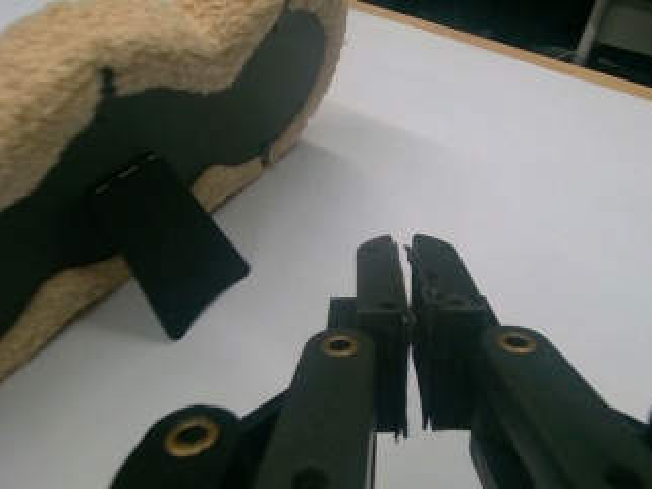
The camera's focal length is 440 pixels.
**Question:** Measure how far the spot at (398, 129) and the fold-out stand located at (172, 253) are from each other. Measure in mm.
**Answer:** That's roughly 187 mm.

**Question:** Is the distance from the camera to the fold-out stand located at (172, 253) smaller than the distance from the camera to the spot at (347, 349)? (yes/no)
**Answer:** no

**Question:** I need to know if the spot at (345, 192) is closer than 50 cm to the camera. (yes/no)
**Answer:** yes

